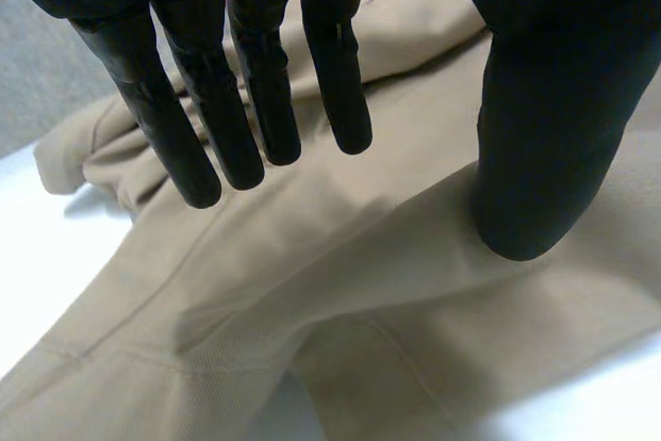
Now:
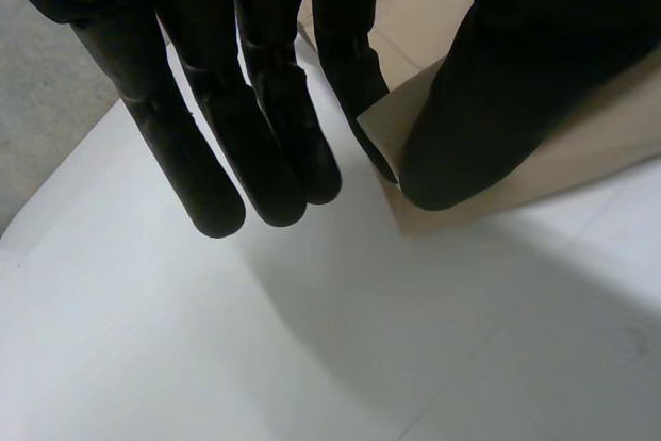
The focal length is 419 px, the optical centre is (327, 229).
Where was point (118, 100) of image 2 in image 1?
[55, 131]
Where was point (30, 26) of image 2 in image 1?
[1, 60]
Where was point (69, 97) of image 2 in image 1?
[14, 118]
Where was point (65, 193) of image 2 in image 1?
out of view
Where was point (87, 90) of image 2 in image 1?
[32, 117]
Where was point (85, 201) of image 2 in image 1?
out of view
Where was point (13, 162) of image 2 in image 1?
out of view
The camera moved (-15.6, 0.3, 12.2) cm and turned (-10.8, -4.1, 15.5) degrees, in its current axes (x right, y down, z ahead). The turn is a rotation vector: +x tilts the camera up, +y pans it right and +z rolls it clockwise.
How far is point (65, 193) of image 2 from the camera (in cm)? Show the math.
Match in image 1: out of view, so can't triangulate
Estimated depth ~ 46.3 cm
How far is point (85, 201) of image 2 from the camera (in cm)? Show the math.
Match in image 1: out of view, so can't triangulate
Estimated depth ~ 41.7 cm
